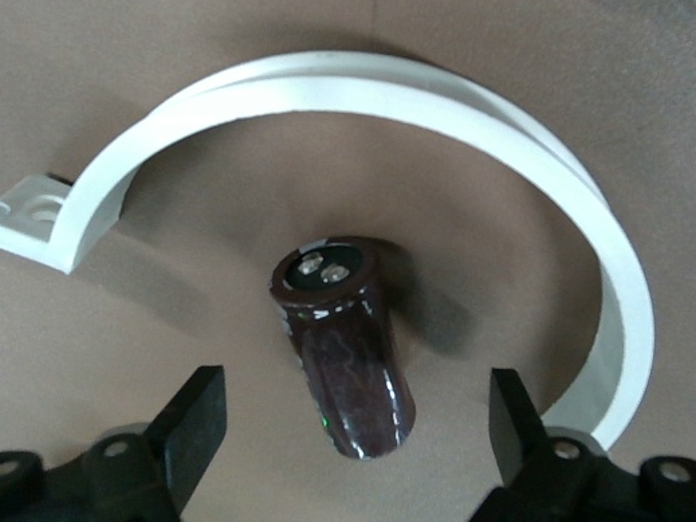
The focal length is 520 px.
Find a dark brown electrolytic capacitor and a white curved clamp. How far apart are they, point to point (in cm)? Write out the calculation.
Dark brown electrolytic capacitor: pixel (345, 364), depth ≈ 13.8 cm
White curved clamp: pixel (360, 99), depth ≈ 10.4 cm
Offset across the image ≈ 6.3 cm
Depth offset = 13.8 − 10.4 = 3.4 cm
Straight-line distance = √(offset across the image² + depth offset²) = √(6.3² + 3.4²) = 7.2 cm
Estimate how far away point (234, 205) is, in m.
0.15
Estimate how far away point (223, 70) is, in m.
0.13
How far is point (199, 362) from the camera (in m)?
0.18
